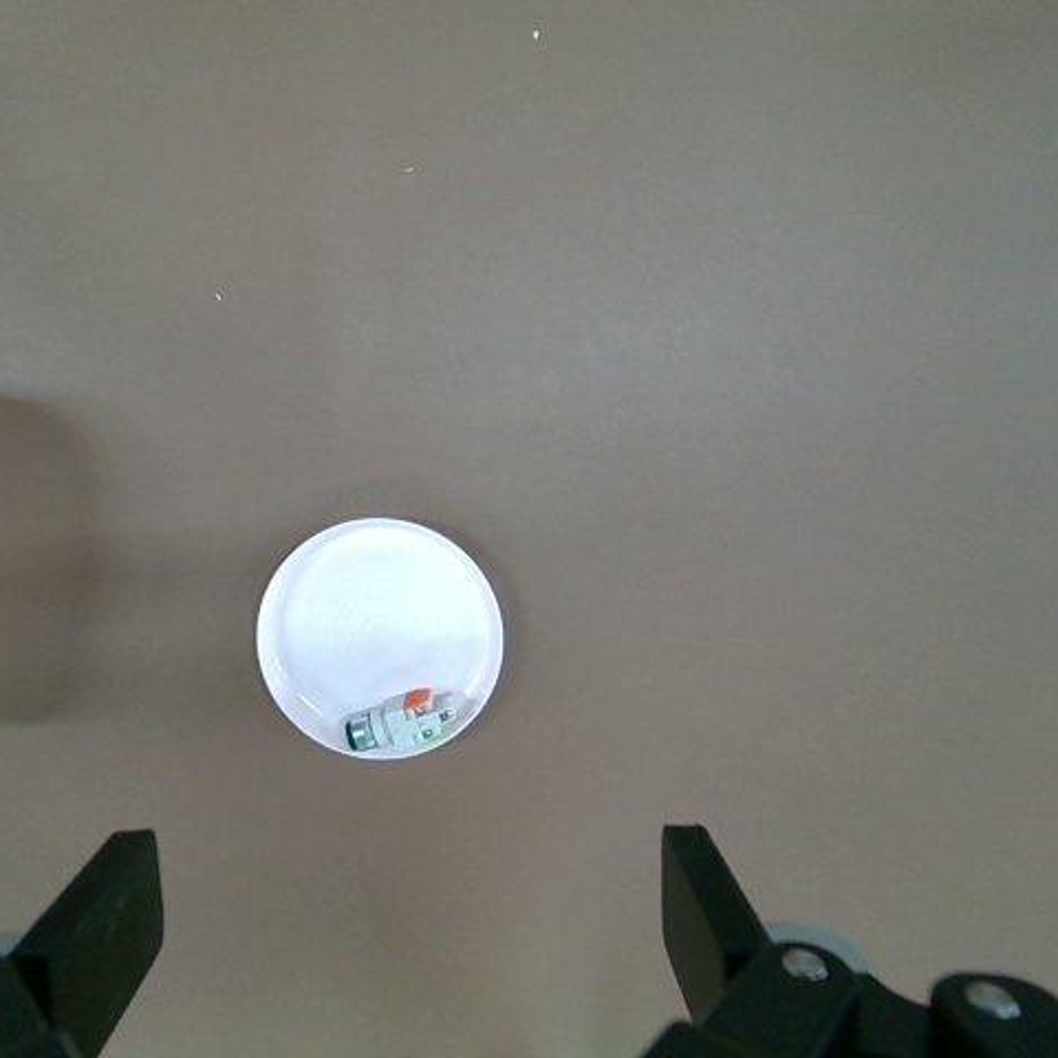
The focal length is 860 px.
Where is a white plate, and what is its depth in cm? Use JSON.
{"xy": [378, 611], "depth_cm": 64.8}
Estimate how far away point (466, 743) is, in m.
0.665
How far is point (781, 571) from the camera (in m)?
0.643
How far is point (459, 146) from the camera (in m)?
0.612
